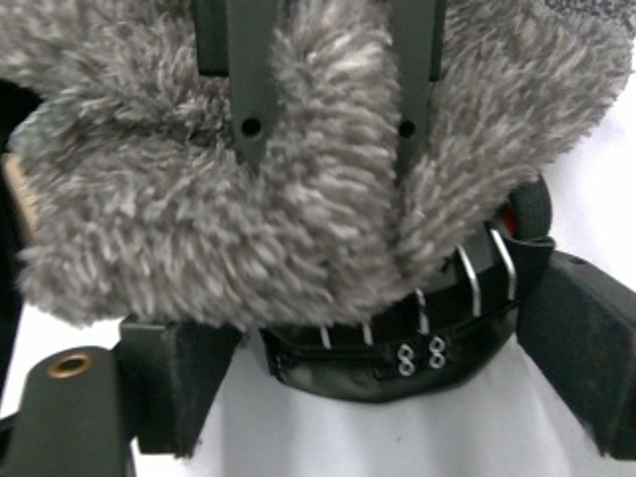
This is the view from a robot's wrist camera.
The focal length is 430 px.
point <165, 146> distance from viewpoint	6.7 centimeters
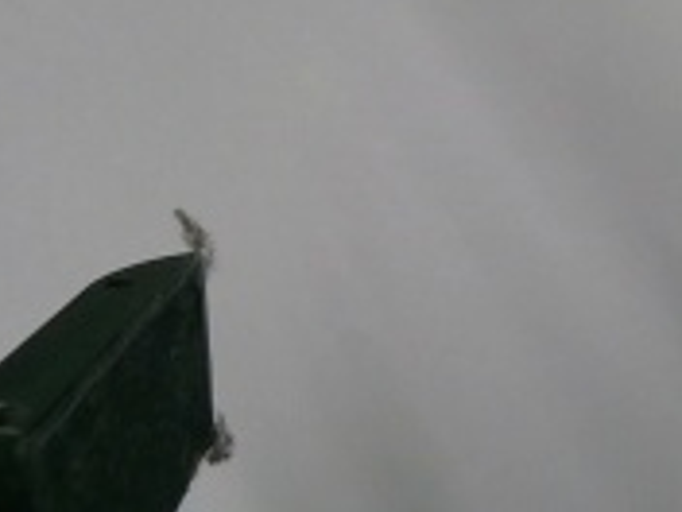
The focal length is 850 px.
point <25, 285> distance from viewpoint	22.4 centimeters
